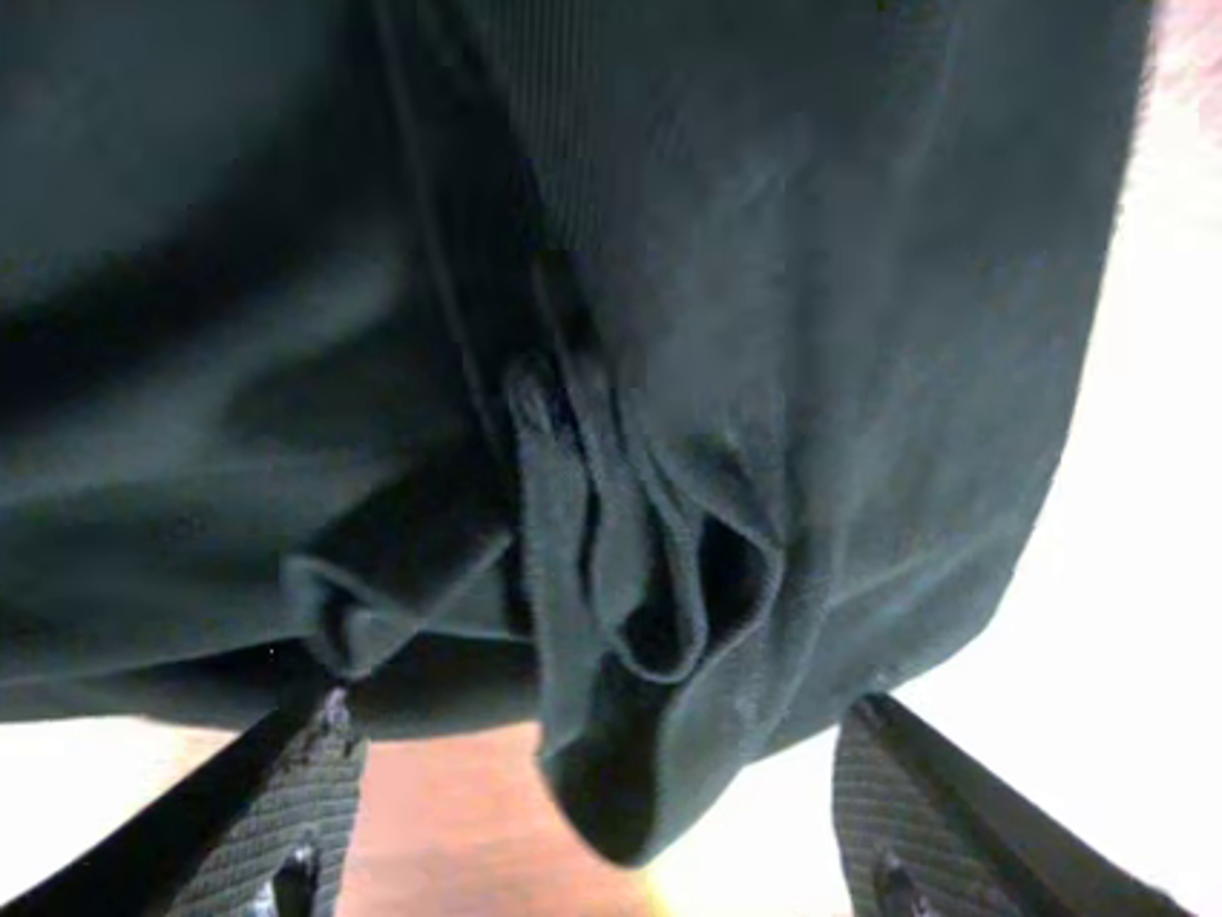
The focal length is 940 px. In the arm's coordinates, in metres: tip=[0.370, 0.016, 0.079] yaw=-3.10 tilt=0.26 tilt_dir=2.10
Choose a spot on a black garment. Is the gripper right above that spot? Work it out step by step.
Black garment: pixel (386, 280)
Going straight down, the gripper lands at: (538, 328)
Offset right in the picture ≈ -0.025 m
Offset up in the picture ≈ 0.006 m
Picture right, in the arm's axes = (cos(yaw), sin(yaw)) = (cos(-3.10), sin(-3.10)) = (-0.999, -0.042)
Picture up, in the arm's axes = (-sin(yaw), cos(yaw)) = (0.042, -0.999)
Move = offset right * picture right + offset up * picture up = -0.025 * (-0.999, -0.042) + 0.006 * (0.042, -0.999) = (0.025, -0.005) m
New position = tip + move = (0.370, 0.016) + (0.025, -0.005) = (0.395, 0.011) m
Distance to move = sqrt(0.025^2 + (-0.005)^2) = 0.025 m
Lined up (within 0.02 m)? 0.025 >= 0.02, so no
